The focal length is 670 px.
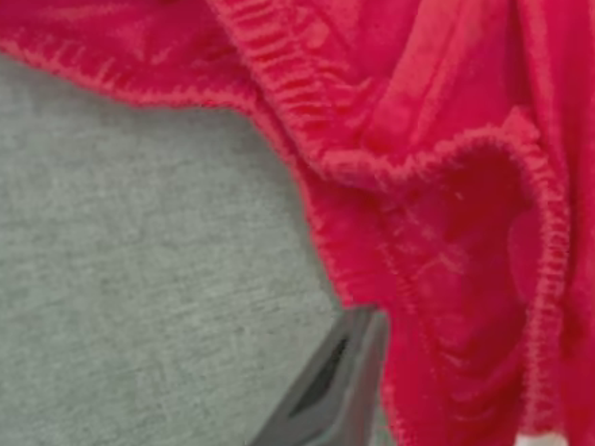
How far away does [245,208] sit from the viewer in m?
0.15

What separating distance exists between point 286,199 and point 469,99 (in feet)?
0.15

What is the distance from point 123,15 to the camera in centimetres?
15.5

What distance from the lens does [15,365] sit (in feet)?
0.45

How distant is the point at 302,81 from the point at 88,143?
0.05 metres

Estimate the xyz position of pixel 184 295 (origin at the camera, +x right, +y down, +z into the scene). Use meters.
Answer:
(-0.021, 0.014, 0.144)

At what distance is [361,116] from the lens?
0.476ft

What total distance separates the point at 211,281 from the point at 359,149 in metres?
0.04

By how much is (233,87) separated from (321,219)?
0.03 meters

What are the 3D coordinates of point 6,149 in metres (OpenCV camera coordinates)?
(-0.056, -0.015, 0.155)

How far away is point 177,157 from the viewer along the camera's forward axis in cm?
15.4

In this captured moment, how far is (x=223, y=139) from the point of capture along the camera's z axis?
0.513ft

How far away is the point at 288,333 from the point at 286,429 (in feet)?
0.20

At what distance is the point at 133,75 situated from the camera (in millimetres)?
153

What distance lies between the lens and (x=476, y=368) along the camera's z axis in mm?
136

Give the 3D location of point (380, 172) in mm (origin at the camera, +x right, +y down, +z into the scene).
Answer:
(16, -10, 132)

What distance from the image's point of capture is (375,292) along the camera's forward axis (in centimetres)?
14.0
